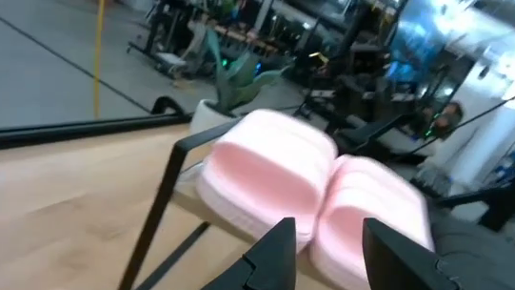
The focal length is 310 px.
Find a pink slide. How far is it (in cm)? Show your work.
Position in the image: (267, 163)
Endpoints: (208, 157), (325, 192)
Span in the image = √((325 - 208)² + (192 - 157)²) = 122 px
Physical span ≈ 9.3 cm
Depth = focal length × physical span / span in the image = 310 × 9.3 / 122 = 23.6 cm
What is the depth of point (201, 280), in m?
0.360
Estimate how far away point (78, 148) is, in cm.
46.0
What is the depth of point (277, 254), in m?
0.077
